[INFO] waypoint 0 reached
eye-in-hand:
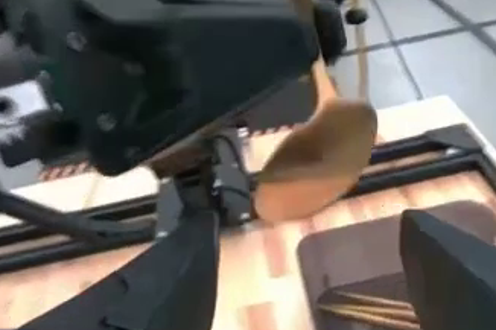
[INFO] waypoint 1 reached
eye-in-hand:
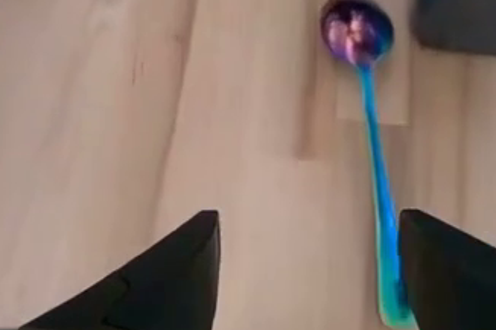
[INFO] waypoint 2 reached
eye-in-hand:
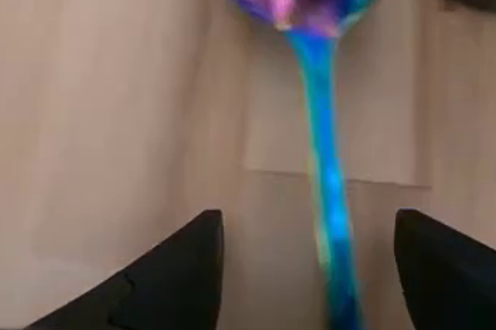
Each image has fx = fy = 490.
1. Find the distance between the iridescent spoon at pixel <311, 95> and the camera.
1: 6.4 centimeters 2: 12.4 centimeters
2
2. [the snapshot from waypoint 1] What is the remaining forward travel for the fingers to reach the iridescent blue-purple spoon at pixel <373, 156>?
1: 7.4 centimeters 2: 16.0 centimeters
2
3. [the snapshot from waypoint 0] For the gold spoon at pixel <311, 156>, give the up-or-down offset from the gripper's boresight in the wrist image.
up: 0.8 centimeters
